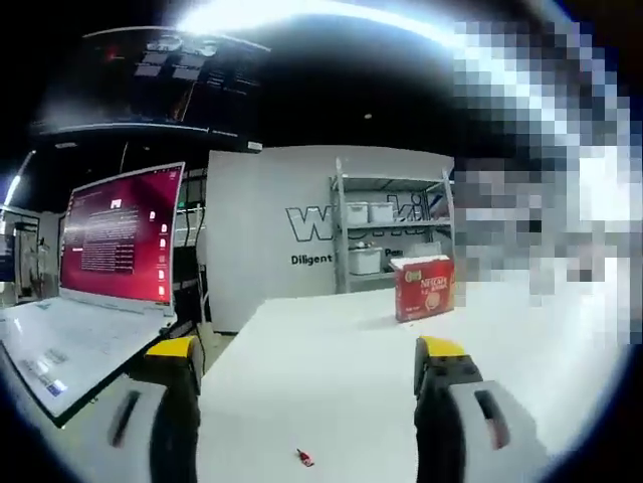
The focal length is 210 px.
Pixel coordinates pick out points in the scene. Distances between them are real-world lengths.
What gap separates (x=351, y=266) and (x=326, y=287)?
1.920 feet

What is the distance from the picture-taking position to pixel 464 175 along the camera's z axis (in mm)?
3070

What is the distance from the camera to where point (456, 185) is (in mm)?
2475

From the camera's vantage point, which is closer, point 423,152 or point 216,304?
point 216,304

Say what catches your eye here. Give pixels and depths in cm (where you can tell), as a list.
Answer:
- metal shelf rack [388, 227]
- white table [332, 341]: 47.9 cm
- open laptop [95, 277]
- small red scrap [303, 459]
- red coffee box [423, 287]: 54.4 cm

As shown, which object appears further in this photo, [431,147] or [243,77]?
[431,147]

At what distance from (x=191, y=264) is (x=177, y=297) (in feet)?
2.896

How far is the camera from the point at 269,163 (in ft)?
9.166

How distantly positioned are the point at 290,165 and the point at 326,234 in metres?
1.094

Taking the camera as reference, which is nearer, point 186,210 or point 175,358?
point 175,358

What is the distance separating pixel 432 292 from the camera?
1.793ft

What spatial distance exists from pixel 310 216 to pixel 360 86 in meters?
1.783

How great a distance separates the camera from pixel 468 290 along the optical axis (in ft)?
2.484

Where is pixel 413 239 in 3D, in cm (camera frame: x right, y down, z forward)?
(147.7, -5.5, 287.2)

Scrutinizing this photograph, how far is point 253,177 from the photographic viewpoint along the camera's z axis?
2629 mm

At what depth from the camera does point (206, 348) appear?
2.037m

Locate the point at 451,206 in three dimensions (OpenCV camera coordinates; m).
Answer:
(1.770, -0.471, 2.254)

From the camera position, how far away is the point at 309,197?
9.257ft
